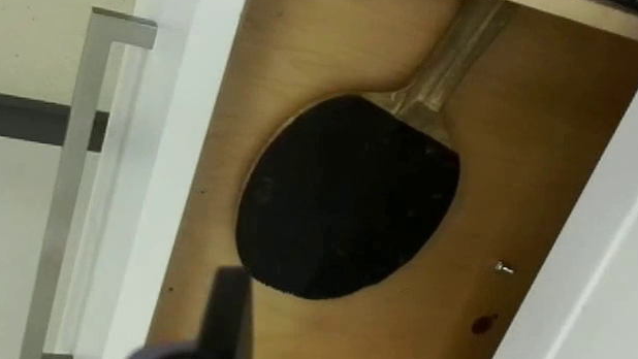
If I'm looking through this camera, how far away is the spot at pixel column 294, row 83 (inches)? 19.0 inches.
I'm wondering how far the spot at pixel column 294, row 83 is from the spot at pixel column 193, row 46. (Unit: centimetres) 16.4 centimetres.
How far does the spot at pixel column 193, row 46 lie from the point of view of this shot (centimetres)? 32.2 centimetres.
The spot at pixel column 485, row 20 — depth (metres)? 0.495 metres.
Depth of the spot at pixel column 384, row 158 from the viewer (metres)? 0.529 metres.
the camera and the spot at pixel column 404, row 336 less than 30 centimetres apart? No.
